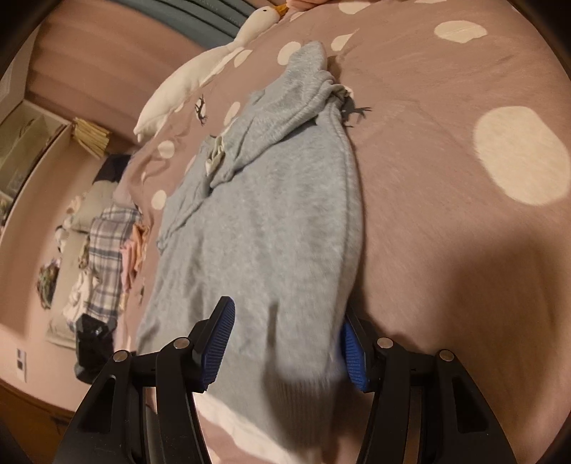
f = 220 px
Input: Of the white goose plush at pixel (200, 75) and the spot at (359, 417), which is a longer way from the camera?
Output: The white goose plush at pixel (200, 75)
Input: Is the spot at (264, 253) or is the spot at (464, 317) the farther one from the camera?
Output: The spot at (264, 253)
Input: What distance separates the white goose plush at pixel (200, 75) from the spot at (241, 308) in m?
Output: 0.830 metres
Input: How much distance lies between the spot at (464, 317) and the spot at (264, 253), point to point in m?
Output: 0.132 metres
Input: Report the depth value at the spot at (241, 308). (Unit: m)
Output: 0.155 metres
